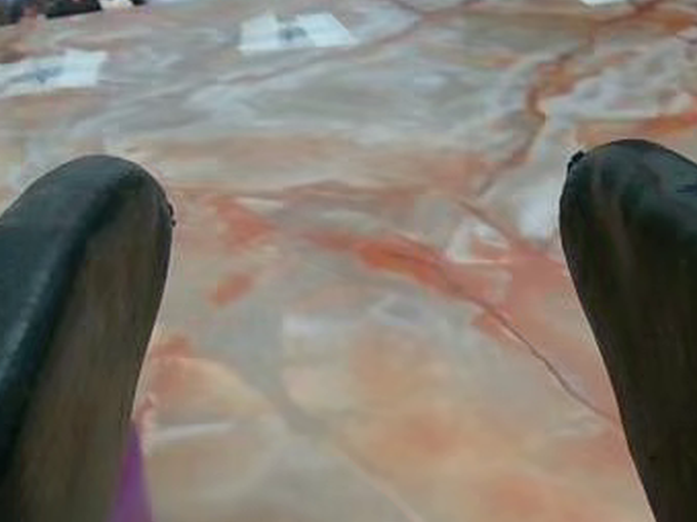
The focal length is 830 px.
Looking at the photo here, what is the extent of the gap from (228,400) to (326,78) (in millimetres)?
362

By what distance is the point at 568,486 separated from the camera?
247 mm

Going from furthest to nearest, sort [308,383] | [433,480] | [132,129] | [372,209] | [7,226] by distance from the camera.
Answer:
1. [132,129]
2. [372,209]
3. [308,383]
4. [433,480]
5. [7,226]

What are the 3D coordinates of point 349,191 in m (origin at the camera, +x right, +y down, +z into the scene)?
(0.001, -0.036, 0.443)

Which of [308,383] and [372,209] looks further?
[372,209]

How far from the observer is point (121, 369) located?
80mm

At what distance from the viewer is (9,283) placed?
0.211 ft

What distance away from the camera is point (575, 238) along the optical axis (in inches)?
4.02

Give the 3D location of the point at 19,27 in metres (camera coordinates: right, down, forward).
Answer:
(-0.345, -0.245, 0.878)

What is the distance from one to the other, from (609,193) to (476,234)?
298 mm

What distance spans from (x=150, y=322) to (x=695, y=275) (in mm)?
59

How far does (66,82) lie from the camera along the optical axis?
2.248 feet

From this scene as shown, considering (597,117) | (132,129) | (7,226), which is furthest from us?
(132,129)

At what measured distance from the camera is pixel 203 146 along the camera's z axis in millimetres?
524

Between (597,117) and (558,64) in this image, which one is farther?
(558,64)

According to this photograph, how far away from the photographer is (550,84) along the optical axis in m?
0.543

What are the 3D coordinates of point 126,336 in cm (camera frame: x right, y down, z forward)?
(-2.2, 0.8, 8.2)

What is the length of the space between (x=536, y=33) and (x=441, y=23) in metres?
0.090

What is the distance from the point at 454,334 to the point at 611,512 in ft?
0.332

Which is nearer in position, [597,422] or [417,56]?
[597,422]

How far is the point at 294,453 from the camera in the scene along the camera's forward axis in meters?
0.274

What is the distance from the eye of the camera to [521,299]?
0.336 m

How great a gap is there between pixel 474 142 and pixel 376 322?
0.598ft
